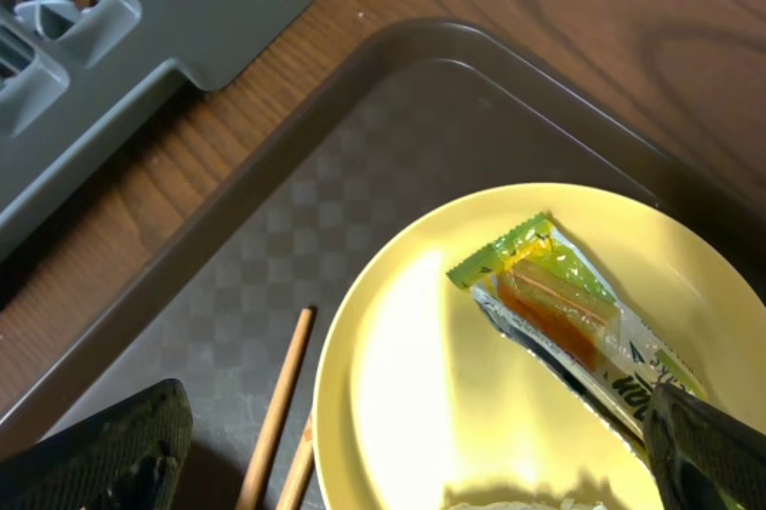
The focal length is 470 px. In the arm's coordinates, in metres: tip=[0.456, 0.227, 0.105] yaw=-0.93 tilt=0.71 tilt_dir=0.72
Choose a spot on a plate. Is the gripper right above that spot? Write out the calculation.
Plate: pixel (452, 426)
Going straight down, the gripper lands at: (427, 406)
Gap right in the image ≈ 0.009 m
Gap up in the image ≈ -0.008 m
Image right, in the arm's axes = (cos(yaw), sin(yaw)) = (cos(-0.93), sin(-0.93)) = (0.598, -0.802)
Image up, in the arm's axes = (-sin(yaw), cos(yaw)) = (0.802, 0.598)
Move = gap right × image right + gap up × image up = 0.009 × (0.598, -0.802) + (-0.008) × (0.802, 0.598) = (-0.001, -0.012) m
Target = tip + move = (0.456, 0.227) + (-0.001, -0.012) = (0.455, 0.215) m
Length of the move = √((-0.001)² + (-0.012)²) = 0.012 m
Lined up (within 0.02 m)? 0.012 < 0.02, so yes
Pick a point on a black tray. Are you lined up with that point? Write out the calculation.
Black tray: pixel (442, 119)
Going straight down, the gripper lands at: (427, 406)
Gap right in the image ≈ 0.007 m
Gap up in the image ≈ 0.136 m
Image right, in the arm's axes = (cos(yaw), sin(yaw)) = (cos(-0.93), sin(-0.93)) = (0.598, -0.802)
Image up, in the arm's axes = (-sin(yaw), cos(yaw)) = (0.802, 0.598)
Move = gap right × image right + gap up × image up = 0.007 × (0.598, -0.802) + 0.136 × (0.802, 0.598) = (0.113, 0.076) m
Target = tip + move = (0.456, 0.227) + (0.113, 0.076) = (0.569, 0.303) m
Length of the move = √(0.113² + 0.076²) = 0.136 m
Lined up (within 0.02 m)? 0.136 ≥ 0.02, so no
